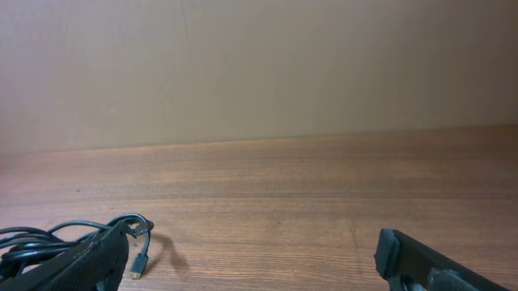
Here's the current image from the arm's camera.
1. how far in front of the tool tip is the small plug, along the approach
A rough figure will do. Write numbers in words.
Seventeen centimetres
2. Looking at the image, is the small plug situated on the gripper's left or right?
Left
3. In the wrist image, what vertical offset does the small plug have from the end effector's pointing axis? A rough figure will do. Write numbers in words.
Twenty centimetres down
